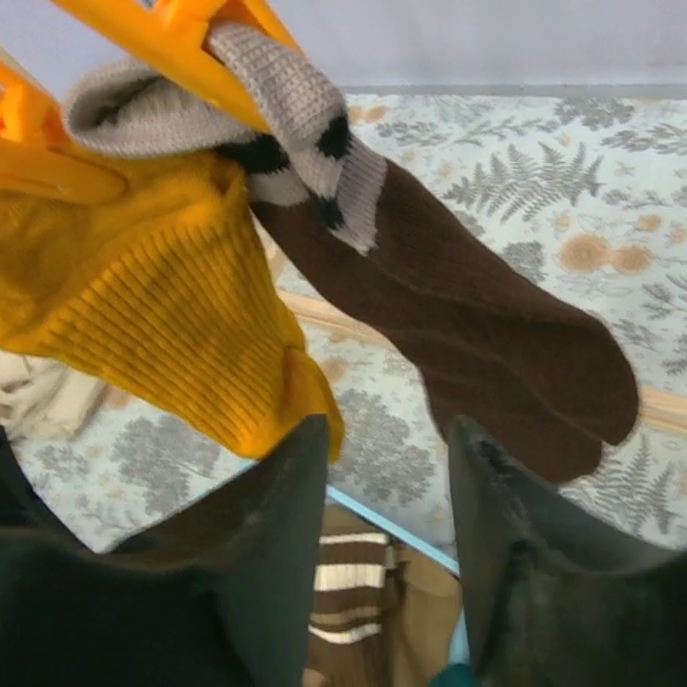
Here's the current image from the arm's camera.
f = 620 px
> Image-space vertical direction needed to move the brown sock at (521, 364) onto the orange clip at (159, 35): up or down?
up
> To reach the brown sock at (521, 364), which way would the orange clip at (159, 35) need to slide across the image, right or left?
right
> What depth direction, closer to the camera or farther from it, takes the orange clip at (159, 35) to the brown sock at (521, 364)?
farther
